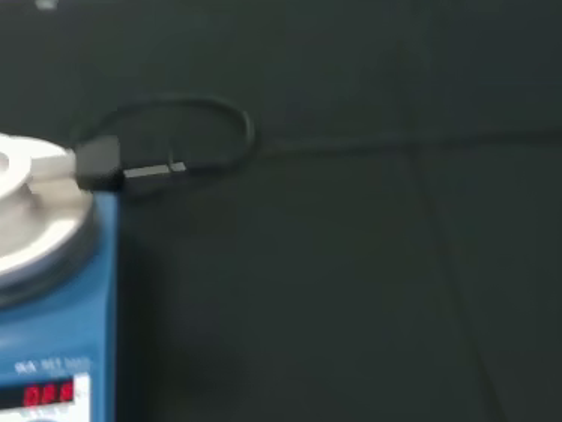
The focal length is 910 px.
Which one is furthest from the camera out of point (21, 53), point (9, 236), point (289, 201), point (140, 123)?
point (21, 53)

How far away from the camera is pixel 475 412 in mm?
560

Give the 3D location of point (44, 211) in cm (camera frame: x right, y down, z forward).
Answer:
(-15.0, 0.0, 58.6)

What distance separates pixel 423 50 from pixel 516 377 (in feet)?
1.302

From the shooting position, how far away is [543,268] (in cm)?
65.2

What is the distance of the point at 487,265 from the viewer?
65.7 cm

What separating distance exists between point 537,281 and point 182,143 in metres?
0.317

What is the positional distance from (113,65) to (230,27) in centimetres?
12.6

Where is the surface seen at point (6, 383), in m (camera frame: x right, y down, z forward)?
(-0.158, 0.100, 0.531)

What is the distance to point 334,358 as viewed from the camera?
59.6 centimetres

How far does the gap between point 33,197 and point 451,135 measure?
360 mm

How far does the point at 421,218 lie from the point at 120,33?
394 mm

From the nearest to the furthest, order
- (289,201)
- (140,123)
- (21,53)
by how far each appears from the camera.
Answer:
1. (289,201)
2. (140,123)
3. (21,53)

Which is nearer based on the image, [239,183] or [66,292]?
[66,292]

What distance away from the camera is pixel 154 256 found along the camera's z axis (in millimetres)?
677

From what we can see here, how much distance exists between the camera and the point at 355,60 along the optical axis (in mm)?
870

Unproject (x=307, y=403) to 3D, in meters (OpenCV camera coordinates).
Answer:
(0.016, 0.120, 0.570)

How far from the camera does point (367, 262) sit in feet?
2.174

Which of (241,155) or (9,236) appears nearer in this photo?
(9,236)

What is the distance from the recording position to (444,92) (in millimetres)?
825

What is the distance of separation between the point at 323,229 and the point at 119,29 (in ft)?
1.191

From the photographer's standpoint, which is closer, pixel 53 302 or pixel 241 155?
pixel 53 302

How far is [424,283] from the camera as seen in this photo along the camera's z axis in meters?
0.645
